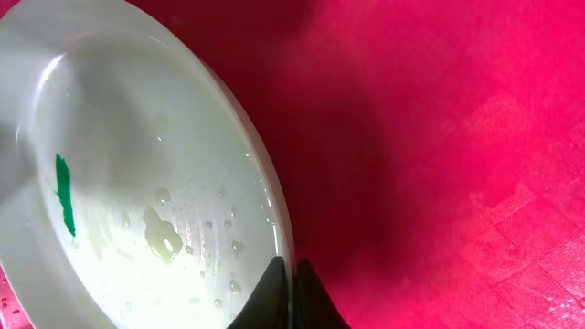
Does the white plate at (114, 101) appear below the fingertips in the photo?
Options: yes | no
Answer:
no
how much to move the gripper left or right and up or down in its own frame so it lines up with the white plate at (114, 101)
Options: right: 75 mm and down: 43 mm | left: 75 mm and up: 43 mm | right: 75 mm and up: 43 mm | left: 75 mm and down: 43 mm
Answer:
left: 75 mm and up: 43 mm
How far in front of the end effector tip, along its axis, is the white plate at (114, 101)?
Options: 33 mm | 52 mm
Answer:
52 mm
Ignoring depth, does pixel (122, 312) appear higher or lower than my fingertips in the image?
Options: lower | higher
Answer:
lower
